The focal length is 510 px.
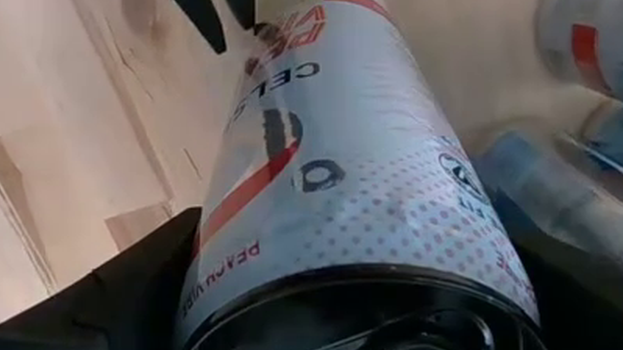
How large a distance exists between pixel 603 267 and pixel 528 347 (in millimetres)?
20

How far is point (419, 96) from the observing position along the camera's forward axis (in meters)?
0.11

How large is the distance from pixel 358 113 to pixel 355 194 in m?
0.02

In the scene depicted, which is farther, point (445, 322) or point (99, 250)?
point (99, 250)

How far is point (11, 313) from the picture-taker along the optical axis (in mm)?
306

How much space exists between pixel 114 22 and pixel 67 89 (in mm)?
44

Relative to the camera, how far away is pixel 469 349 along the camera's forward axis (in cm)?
7.1

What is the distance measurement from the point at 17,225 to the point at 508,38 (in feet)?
0.90

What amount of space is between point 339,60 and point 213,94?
6.45 inches

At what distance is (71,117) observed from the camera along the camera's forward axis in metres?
0.26

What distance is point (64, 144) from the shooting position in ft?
0.88

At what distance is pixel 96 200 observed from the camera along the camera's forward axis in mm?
282

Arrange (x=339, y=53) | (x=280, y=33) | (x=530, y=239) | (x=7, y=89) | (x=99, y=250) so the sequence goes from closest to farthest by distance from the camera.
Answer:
(x=530, y=239) → (x=339, y=53) → (x=280, y=33) → (x=7, y=89) → (x=99, y=250)

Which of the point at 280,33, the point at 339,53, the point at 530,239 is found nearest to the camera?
the point at 530,239

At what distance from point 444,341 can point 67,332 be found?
0.05 m

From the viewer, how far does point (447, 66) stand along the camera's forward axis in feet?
0.72

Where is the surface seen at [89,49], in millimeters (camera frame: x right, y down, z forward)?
(-112, -64, 251)

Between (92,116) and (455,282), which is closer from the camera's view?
(455,282)

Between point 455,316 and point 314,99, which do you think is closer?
point 455,316

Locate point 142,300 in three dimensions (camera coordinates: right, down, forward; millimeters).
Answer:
(-23, 17, 69)

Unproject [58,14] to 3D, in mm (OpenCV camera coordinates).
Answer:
(-126, -79, 244)

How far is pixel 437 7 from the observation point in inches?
8.24

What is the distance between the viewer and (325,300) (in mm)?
65
